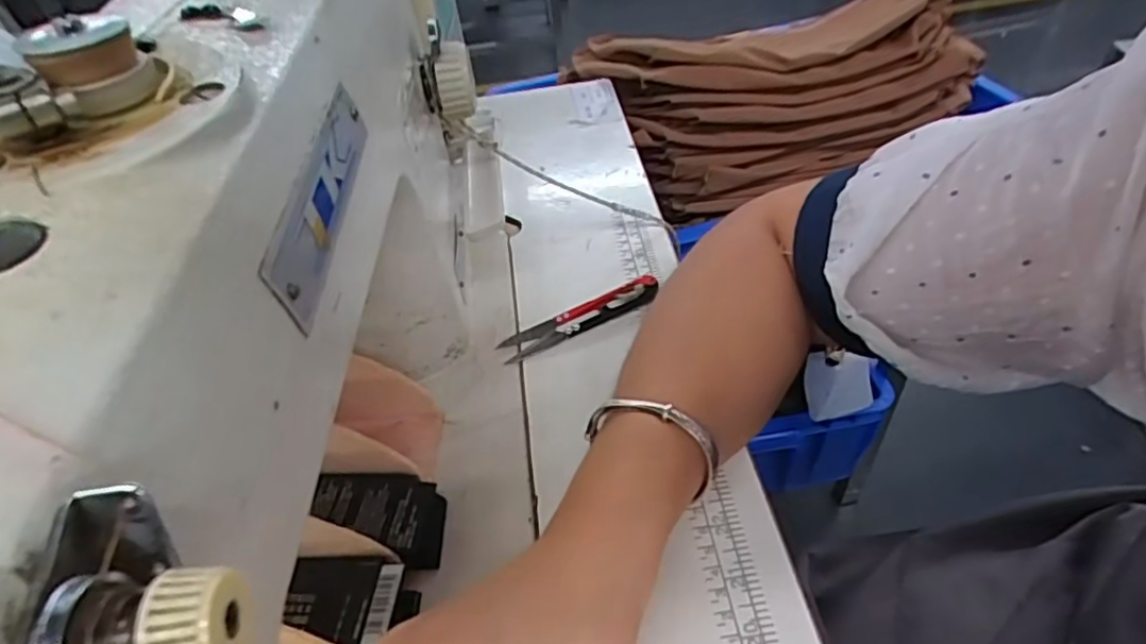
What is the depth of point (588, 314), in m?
0.408
